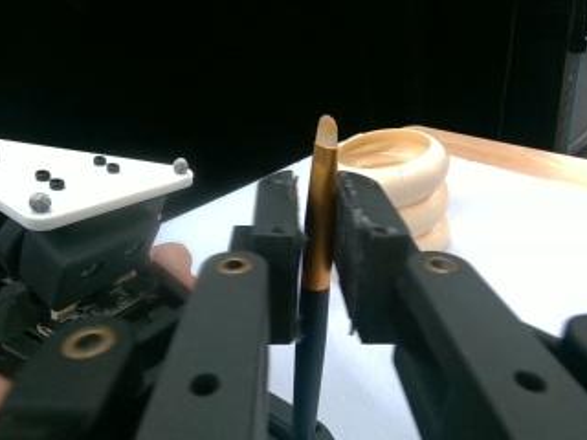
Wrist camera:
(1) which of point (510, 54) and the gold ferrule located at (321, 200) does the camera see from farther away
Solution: Point (510, 54)
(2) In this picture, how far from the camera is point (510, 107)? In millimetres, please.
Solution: 1361 mm
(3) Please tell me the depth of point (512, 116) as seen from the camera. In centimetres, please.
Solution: 137.6 cm
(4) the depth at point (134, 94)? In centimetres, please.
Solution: 84.7 cm
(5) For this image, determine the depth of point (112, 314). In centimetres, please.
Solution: 15.5 cm
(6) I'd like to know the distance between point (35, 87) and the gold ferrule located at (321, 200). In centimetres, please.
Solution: 84.7 cm
